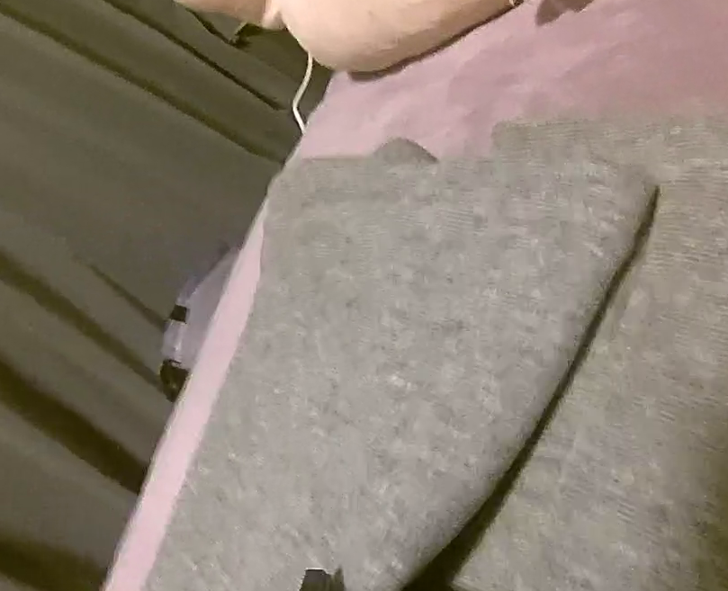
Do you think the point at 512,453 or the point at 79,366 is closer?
the point at 512,453

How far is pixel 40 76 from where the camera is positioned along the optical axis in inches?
38.83

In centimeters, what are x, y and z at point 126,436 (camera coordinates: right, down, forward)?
(-37.9, 21.6, 101.1)

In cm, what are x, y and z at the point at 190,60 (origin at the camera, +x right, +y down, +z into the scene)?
(-29.4, -42.0, 110.6)

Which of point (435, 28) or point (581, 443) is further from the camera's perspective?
point (435, 28)

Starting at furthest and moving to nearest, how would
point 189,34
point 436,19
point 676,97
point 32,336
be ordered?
point 189,34 > point 32,336 > point 436,19 > point 676,97

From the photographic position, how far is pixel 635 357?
0.137 meters

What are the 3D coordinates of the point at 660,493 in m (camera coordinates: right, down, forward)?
(0.058, 0.036, 0.118)

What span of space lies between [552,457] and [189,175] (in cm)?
105.3

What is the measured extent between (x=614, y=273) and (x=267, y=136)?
3.570 ft

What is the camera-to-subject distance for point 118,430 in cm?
100.6

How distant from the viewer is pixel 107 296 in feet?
3.359

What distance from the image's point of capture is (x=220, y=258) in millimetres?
1096

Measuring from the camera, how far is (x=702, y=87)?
0.166m

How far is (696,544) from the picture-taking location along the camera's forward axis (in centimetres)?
10.7

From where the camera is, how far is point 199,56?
1114 millimetres

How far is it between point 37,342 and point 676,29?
98.1 cm

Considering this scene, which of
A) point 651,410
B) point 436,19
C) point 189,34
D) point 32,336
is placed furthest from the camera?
point 189,34

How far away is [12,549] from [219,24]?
93.0 cm

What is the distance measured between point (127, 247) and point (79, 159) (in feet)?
0.555

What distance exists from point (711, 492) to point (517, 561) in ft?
0.134

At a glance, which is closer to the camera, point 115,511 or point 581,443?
point 581,443

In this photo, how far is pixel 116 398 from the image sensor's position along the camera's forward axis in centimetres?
101.0
